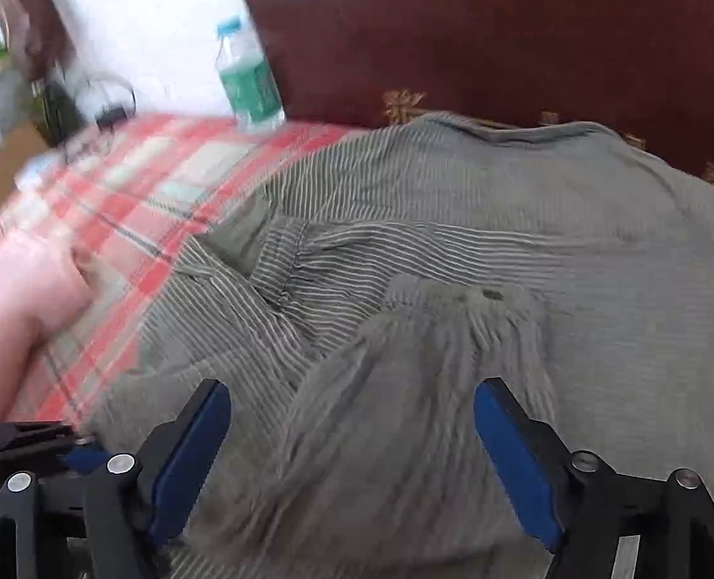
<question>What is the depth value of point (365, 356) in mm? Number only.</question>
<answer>201</answer>
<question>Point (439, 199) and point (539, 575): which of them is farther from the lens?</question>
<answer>point (439, 199)</answer>
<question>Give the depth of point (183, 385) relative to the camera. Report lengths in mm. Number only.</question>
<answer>220</answer>
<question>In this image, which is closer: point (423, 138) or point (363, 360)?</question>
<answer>point (363, 360)</answer>
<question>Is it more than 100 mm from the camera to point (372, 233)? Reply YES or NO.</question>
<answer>YES</answer>
